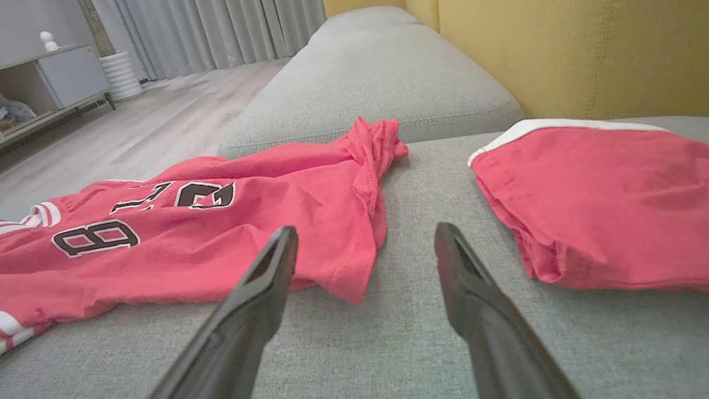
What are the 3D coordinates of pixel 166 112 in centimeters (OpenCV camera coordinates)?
(-125.1, -58.0, 232.9)

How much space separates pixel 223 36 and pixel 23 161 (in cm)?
211.7

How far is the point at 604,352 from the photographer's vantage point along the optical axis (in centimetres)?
14.9

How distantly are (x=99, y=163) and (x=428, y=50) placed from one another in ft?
5.453

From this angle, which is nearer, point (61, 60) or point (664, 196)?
point (664, 196)

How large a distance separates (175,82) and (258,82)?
1227mm

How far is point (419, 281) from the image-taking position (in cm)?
19.8

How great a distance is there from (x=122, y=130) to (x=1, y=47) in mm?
1013

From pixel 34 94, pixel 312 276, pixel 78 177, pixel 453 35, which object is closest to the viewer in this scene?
pixel 312 276

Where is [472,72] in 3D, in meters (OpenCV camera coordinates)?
(0.230, -0.247, 0.675)

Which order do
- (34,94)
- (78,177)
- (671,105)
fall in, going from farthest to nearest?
(34,94)
(78,177)
(671,105)

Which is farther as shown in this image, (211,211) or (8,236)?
(8,236)

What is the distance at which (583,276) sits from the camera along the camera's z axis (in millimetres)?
158

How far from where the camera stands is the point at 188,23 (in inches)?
132.96

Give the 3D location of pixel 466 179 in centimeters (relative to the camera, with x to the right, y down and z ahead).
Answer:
(9.4, -1.7, 28.8)

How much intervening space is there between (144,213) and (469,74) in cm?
60.6

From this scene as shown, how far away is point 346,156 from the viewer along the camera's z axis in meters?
0.322

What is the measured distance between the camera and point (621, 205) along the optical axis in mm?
179

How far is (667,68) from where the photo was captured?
1.420 feet

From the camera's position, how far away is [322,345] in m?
0.175

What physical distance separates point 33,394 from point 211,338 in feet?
0.649

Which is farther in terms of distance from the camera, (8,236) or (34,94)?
(34,94)

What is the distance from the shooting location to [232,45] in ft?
11.395
